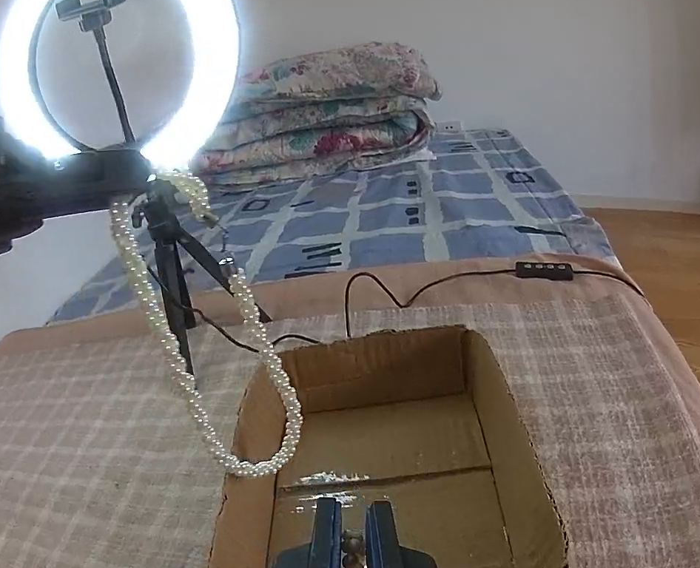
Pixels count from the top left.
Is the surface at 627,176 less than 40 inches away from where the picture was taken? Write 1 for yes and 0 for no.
0
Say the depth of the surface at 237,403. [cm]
40.1 centimetres.
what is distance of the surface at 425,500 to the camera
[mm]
270 millimetres.
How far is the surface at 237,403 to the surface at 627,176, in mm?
1652 millimetres.
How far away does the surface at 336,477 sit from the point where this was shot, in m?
0.299 metres.
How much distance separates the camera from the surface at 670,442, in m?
0.258 metres.
